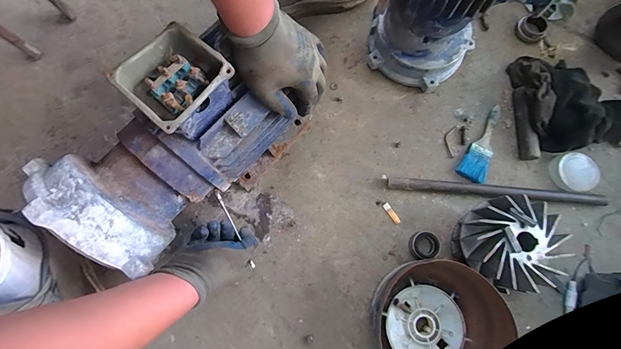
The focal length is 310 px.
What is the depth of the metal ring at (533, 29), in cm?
62.1
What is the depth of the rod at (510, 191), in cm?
55.3
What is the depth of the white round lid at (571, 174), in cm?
56.0
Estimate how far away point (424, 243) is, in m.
0.512
